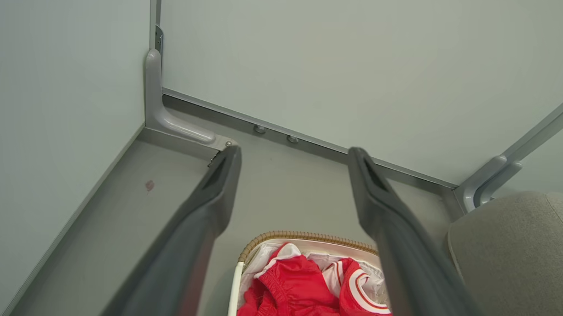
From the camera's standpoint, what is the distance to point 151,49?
469 mm

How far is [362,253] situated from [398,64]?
0.403 m

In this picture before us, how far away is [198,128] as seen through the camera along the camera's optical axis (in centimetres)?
60.5

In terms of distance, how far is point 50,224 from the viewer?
0.364 meters

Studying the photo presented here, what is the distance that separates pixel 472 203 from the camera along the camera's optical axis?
2.681ft

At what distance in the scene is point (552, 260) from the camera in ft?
1.351

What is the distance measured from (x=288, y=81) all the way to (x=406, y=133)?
350 millimetres

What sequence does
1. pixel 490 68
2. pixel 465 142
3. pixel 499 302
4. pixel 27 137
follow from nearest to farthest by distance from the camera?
pixel 27 137
pixel 499 302
pixel 490 68
pixel 465 142

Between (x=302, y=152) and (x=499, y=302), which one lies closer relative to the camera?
(x=499, y=302)

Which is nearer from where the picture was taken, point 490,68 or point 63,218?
point 63,218

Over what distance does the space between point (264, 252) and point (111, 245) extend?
0.912ft

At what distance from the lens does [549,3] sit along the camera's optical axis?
0.456 meters

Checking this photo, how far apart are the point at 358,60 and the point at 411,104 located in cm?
18.4

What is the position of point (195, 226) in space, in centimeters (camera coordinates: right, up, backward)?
(-2.3, -1.9, -7.5)

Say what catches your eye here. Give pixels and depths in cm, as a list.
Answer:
- clothing (297, 303): 40.8 cm

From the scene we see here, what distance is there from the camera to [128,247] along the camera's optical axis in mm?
490

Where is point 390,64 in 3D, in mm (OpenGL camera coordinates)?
(244, 208, -574)

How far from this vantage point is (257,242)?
0.419m
